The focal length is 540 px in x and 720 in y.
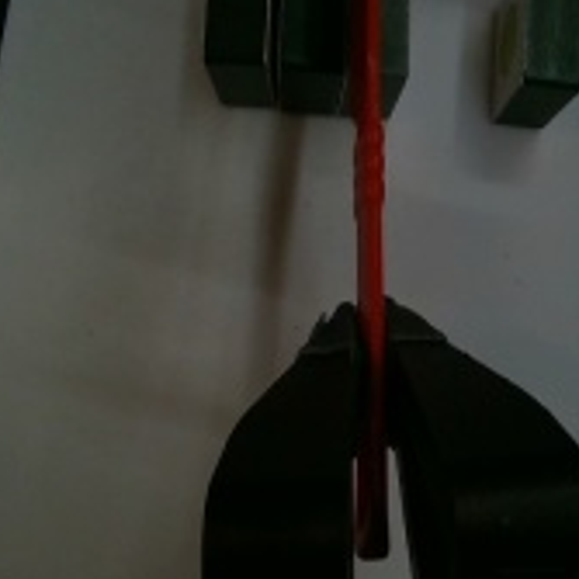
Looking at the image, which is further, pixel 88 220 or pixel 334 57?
pixel 88 220

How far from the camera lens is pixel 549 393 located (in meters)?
0.203

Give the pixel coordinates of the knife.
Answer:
(362, 67)

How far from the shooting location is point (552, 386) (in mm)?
203

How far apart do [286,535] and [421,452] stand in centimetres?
2.8

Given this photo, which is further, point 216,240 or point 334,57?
point 216,240

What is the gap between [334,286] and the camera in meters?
0.209

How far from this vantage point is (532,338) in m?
0.204

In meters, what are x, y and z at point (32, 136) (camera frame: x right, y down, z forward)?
(-0.098, -0.044, 0.218)

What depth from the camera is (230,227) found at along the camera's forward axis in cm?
21.2

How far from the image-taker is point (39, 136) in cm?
21.7

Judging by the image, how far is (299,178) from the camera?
0.212m

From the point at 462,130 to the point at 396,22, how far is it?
0.176 ft

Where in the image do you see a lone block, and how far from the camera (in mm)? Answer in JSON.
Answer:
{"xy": [535, 26], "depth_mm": 174}

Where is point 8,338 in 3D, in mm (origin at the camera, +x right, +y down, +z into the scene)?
(-105, 13, 215)

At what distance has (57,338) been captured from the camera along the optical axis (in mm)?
214

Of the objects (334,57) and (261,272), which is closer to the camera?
(334,57)

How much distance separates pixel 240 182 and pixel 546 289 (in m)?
0.124

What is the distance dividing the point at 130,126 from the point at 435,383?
162 millimetres
